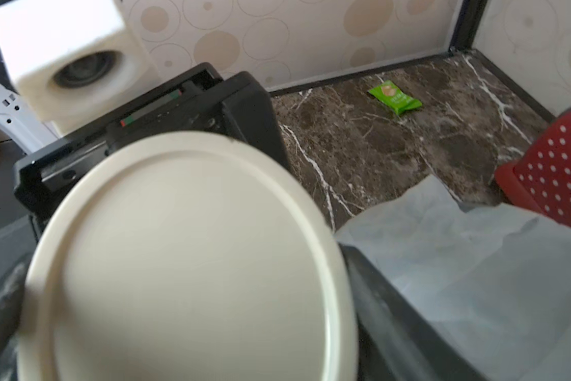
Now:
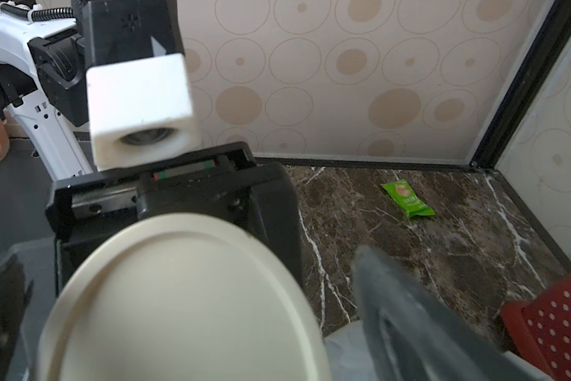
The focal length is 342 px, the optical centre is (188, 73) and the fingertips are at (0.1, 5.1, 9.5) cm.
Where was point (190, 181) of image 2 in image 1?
[159, 116]
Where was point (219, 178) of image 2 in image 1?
[188, 104]
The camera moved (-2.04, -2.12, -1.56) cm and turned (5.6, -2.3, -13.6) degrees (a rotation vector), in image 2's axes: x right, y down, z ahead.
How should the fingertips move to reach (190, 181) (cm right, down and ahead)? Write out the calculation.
In image 1: (159, 116)
Lens distortion: small
Without the rotation = (159, 116) rotated by (-5.6, 2.3, 13.6) degrees = (159, 143)
Parallax in y = 143 - 181 = -38 px
Pixels from centre = 143 - 73 = 70 px
Depth = (focal length · move down - pixels from centre · move ahead) / parallax = (342 · (-2.12) - 70 · (-1.56)) / (-38) = (-725.04 - (-109.2)) / (-38) = -615.84 / (-38) = 16.2 cm
Right of the camera ≈ 0.1 cm
Down from the camera ≈ 4.8 cm
Offset = (right, down, depth) - fingertips = (0.1, 4.8, 16.2) - (0.1, 5.1, 9.5) = (0.0, -0.3, 6.7) cm
Between the fingers? no
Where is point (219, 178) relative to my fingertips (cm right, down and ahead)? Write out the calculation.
In image 1: (188, 104)
Lens distortion: small
Without the rotation = (188, 104) rotated by (-5.6, 2.3, 13.6) degrees = (190, 139)
Parallax in y = 139 - 178 = -39 px
Pixels from centre = 139 - 73 = 66 px
Depth = (focal length · move down - pixels from centre · move ahead) / parallax = (342 · (-2.12) - 66 · (-1.56)) / (-39) = (-725.04 - (-102.96)) / (-39) = -622.08 / (-39) = 16.0 cm
Right of the camera ≈ 1.4 cm
Down from the camera ≈ 4.6 cm
Offset = (right, down, depth) - fingertips = (1.4, 4.6, 16.0) - (0.1, 5.1, 9.5) = (1.3, -0.5, 6.5) cm
Between the fingers? no
